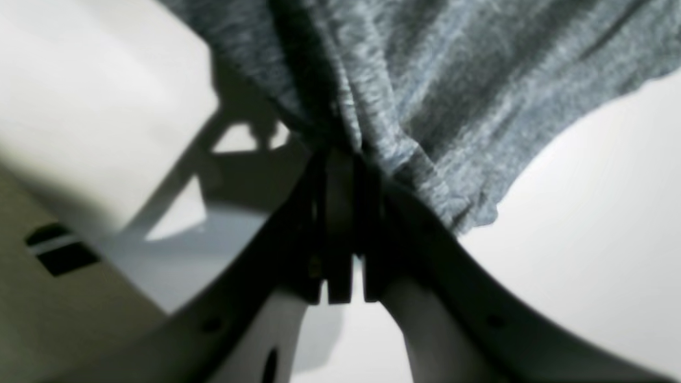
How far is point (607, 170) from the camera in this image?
9.12 inches

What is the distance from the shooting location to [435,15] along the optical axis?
13.4cm

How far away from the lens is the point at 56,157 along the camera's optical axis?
12.5 centimetres

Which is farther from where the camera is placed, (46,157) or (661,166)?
(661,166)

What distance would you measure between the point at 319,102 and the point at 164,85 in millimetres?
58

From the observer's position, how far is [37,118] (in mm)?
119

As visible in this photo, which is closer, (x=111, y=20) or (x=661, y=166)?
(x=111, y=20)

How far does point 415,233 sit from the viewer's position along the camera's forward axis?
0.257ft

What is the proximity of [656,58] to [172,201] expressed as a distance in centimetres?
25.9

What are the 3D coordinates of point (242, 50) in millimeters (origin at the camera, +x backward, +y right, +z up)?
(-112, -31, 44)

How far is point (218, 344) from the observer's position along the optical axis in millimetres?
54

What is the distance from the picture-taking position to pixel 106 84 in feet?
0.40

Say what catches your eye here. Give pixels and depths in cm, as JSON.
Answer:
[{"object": "grey cloth", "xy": [453, 61], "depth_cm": 14.8}]

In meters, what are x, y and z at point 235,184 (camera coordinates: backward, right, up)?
(-0.150, -0.044, 0.003)

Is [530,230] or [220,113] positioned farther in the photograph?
[530,230]

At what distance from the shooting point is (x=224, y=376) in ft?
0.17

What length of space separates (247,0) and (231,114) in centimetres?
4.5

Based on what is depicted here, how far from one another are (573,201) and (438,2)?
6.71 inches
